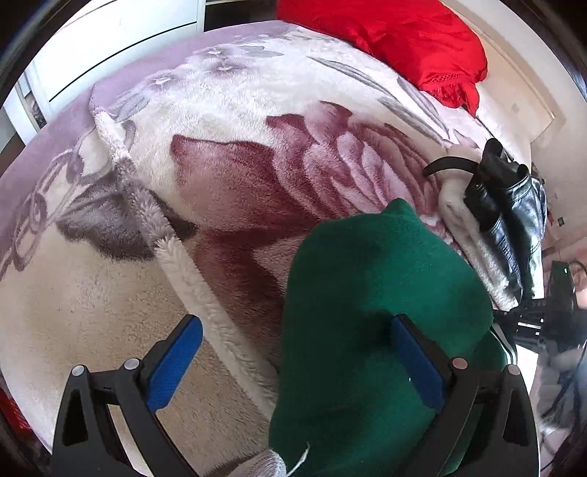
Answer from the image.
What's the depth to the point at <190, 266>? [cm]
15.7 centimeters.
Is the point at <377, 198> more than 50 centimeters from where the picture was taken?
No.
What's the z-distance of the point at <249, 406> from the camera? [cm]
14.4 centimeters.
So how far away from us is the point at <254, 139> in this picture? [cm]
24.6 centimeters.
